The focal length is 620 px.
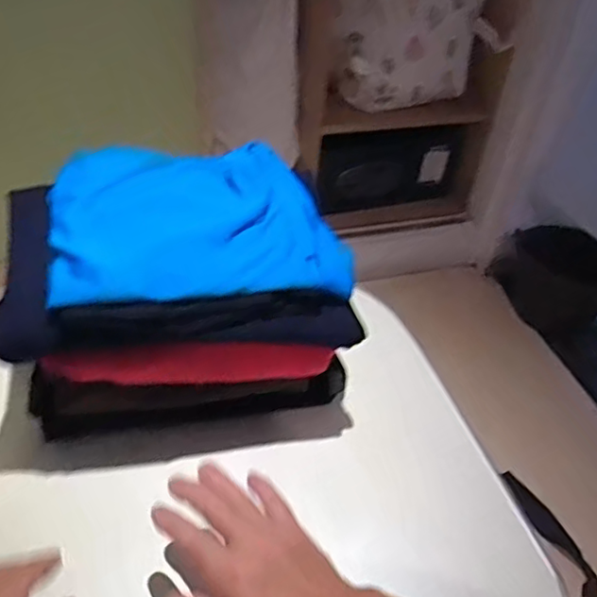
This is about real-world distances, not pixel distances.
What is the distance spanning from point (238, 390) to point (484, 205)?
1365mm

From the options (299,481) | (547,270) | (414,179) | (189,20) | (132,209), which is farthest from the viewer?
(414,179)

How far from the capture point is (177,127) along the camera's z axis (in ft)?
4.944

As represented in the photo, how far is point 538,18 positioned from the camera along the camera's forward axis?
142.3 centimetres

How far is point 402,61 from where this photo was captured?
148.8 centimetres

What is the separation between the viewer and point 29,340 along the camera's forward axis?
1.641 feet

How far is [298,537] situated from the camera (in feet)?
1.549

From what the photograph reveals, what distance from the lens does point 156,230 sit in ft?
1.864

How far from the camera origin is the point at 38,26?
4.643 ft

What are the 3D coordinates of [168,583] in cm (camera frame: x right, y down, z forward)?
(-11.3, 24.7, 53.9)

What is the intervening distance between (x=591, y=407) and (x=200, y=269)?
1162 millimetres

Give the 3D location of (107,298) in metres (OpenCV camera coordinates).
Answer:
(-0.154, 0.000, 0.501)

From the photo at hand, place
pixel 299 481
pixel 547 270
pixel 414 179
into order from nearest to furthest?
pixel 299 481
pixel 547 270
pixel 414 179

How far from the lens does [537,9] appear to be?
1.431 m

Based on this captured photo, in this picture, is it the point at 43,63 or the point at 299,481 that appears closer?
the point at 299,481

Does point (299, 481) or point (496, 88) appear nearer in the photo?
point (299, 481)

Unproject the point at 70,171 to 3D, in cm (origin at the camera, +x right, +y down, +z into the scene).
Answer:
(-21.6, -12.0, 58.8)

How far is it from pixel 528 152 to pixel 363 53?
0.487 metres

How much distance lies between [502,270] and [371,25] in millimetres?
686

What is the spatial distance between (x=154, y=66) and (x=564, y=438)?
49.53 inches

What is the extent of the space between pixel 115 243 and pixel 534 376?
119.9cm

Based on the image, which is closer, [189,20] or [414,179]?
[189,20]

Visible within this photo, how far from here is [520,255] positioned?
151.9 cm
